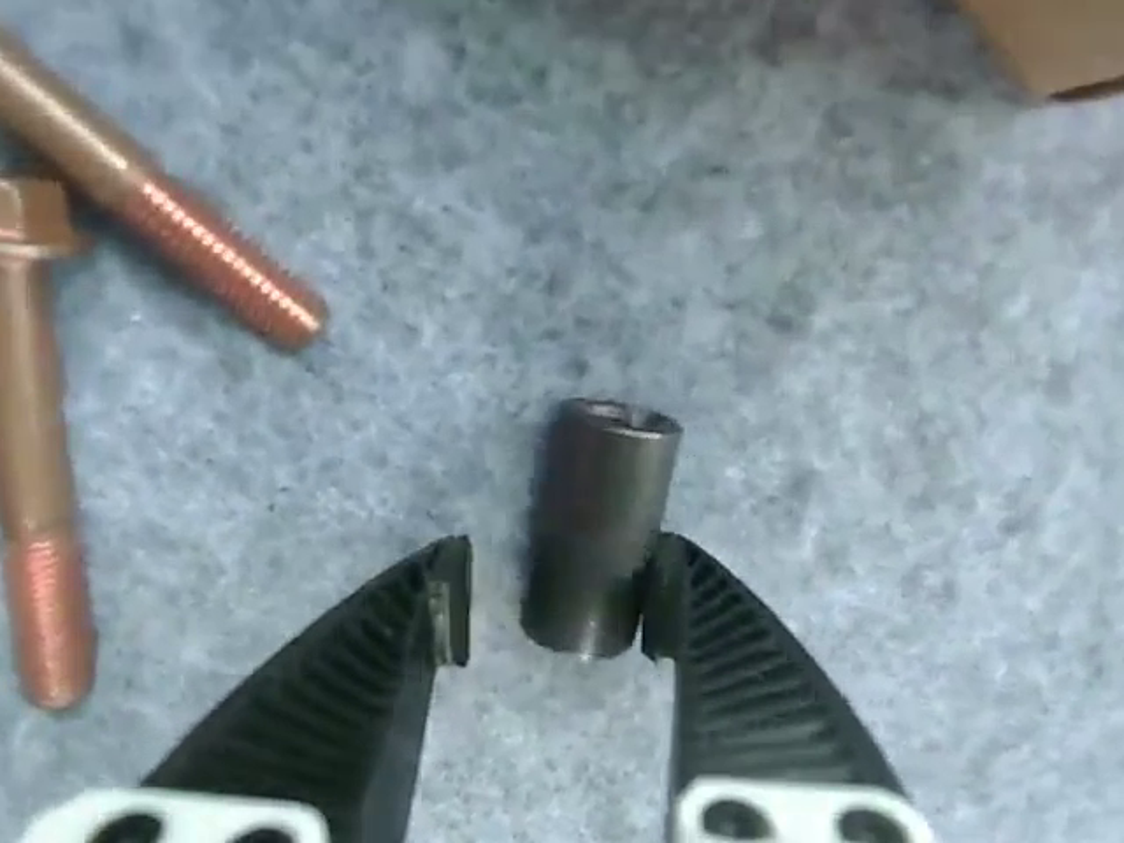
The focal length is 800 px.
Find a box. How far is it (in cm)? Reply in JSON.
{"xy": [1054, 36], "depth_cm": 9.9}
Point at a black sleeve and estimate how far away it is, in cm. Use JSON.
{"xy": [601, 517], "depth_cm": 10.6}
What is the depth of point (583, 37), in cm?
10.4
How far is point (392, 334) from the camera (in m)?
0.110
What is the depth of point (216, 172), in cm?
10.2
